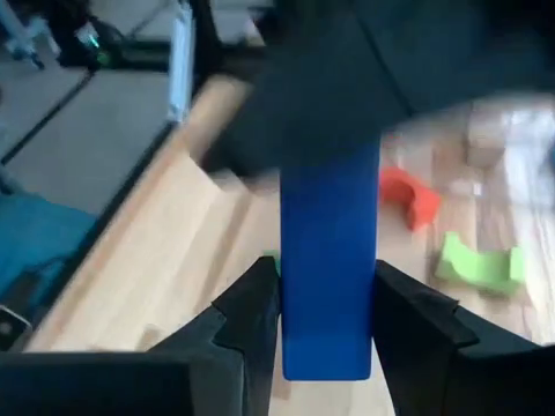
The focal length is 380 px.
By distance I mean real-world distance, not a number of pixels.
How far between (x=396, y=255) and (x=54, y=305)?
0.317 meters

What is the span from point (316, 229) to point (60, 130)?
2182mm

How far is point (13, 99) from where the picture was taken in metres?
2.168

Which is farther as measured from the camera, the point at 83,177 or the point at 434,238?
the point at 83,177

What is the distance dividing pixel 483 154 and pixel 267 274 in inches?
15.14

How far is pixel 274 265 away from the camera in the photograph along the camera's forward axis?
0.326 ft

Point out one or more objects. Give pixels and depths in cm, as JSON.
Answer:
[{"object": "long blue block", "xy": [325, 260], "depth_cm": 9.4}]

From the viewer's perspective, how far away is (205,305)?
12.92 inches

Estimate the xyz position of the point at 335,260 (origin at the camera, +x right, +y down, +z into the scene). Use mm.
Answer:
(15, 13, 94)

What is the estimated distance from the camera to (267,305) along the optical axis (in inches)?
3.17

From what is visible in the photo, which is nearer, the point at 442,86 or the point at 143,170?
the point at 442,86

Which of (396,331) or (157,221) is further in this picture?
(157,221)

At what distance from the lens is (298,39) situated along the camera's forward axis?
0.227 ft

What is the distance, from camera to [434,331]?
0.065 m

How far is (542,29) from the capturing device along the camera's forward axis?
0.244ft

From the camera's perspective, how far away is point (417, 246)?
337mm

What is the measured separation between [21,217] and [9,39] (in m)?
2.437

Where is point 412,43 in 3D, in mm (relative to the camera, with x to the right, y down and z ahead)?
(26, -32, 72)
